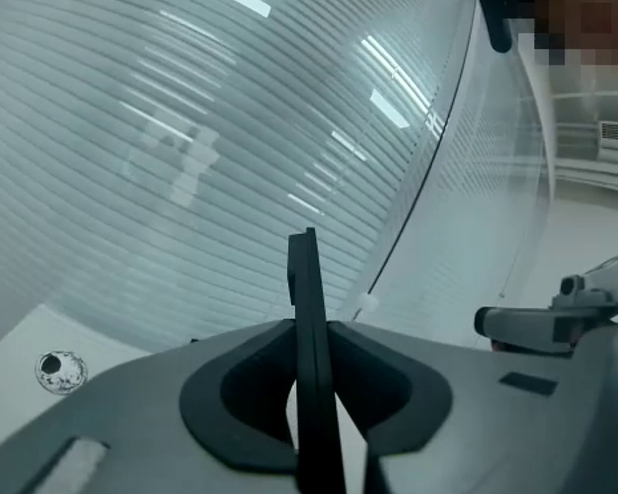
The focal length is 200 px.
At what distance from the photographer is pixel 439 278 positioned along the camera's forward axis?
52.7 cm

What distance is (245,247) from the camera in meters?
0.295

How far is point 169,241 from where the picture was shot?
246mm

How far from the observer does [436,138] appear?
39.2cm

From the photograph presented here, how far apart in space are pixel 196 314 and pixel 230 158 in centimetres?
24.7

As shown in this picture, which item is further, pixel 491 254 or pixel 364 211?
pixel 491 254

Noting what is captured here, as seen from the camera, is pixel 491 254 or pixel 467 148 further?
pixel 491 254

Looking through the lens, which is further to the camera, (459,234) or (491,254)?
(491,254)

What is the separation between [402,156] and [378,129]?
81 mm

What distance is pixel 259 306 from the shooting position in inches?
13.23

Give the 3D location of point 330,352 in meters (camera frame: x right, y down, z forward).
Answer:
(0.010, 0.052, 0.094)

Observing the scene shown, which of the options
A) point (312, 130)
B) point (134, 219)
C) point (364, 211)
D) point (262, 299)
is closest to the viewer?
point (134, 219)

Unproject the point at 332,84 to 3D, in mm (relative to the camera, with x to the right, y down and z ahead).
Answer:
(41, -266, 266)

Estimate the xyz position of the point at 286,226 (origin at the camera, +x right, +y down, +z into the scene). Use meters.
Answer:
(-0.035, -0.032, 0.312)

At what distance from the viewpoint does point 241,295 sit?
31.6 cm

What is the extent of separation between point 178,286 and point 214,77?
0.303 m

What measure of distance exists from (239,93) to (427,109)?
41.0 cm

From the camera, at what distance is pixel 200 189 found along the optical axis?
243mm

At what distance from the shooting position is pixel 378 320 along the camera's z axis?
469 millimetres

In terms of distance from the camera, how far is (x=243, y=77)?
21.3cm

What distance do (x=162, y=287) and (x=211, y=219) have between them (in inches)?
5.11

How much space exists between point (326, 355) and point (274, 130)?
281 mm

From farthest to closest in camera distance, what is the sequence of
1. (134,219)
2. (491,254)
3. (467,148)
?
(491,254) → (467,148) → (134,219)
